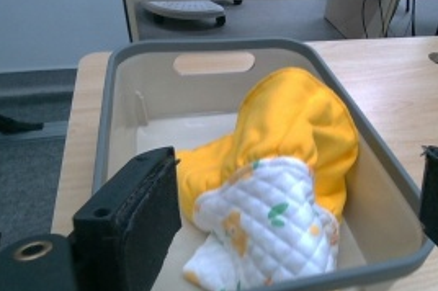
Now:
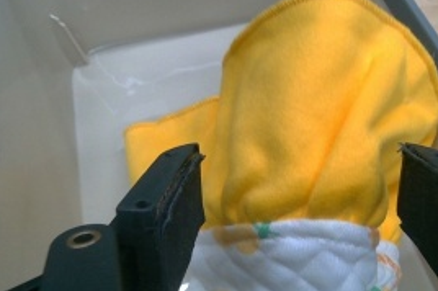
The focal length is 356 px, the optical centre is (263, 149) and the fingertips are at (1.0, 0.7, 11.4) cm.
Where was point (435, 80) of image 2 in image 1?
[349, 118]
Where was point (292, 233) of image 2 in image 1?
[269, 164]
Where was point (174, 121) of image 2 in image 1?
[204, 149]
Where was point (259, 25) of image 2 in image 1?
[259, 86]
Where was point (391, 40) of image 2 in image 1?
[323, 94]
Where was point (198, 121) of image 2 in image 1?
[220, 147]
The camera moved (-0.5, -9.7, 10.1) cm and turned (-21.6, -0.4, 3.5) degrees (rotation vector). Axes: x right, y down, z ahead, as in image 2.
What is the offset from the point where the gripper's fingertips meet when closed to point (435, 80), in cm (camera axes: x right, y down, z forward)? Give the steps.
Match in image 1: (349, 118)
Lens distortion: small
Without the rotation = (349, 118) rotated by (21.6, 0.4, -3.5) degrees = (355, -35)
Parallax in y = -35 − 80 = -115 px
Pixels from centre = -35 − 149 = -184 px
Depth = (focal length × move down − pixels from centre × move ahead) ÷ parallax = (356 × (-9.7) − (-184) × 10.1) ÷ (-115) = (-3453.2 − (-1858.4)) ÷ (-115) = -1594.8 ÷ (-115) = 13.9 cm
Right of the camera = (x − centre x) × depth ÷ focal length = (435 − 263) × 13.9 ÷ 356 = 6.7 cm
Down from the camera = (y − centre y) × depth ÷ focal length = (80 − 149) × 13.9 ÷ 356 = -2.7 cm
From the fingertips = (right, down, depth) − fingertips = (6.7, -2.7, 13.9) − (1.0, 0.7, 11.4) = (5.7, -3.4, 2.5) cm
Between the fingers? no
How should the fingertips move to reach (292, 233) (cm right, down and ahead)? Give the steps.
Match in image 1: (269, 164)
Lens distortion: small
Without the rotation = (269, 164) rotated by (21.6, 0.4, -3.5) degrees = (269, 25)
Parallax in y = 25 − 233 = -208 px
Pixels from centre = 25 − 149 = -124 px
Depth = (focal length × move down − pixels from centre × move ahead) ÷ parallax = (356 × (-9.7) − (-124) × 10.1) ÷ (-208) = (-3453.2 − (-1252.4)) ÷ (-208) = -2200.8 ÷ (-208) = 10.6 cm
Right of the camera = (x − centre x) × depth ÷ focal length = (292 − 263) × 10.6 ÷ 356 = 0.9 cm
Down from the camera = (y − centre y) × depth ÷ focal length = (233 − 149) × 10.6 ÷ 356 = 2.5 cm
From the fingertips = (right, down, depth) − fingertips = (0.9, 2.5, 10.6) − (1.0, 0.7, 11.4) = (-0.1, 1.8, -0.8) cm
Between the fingers? maybe
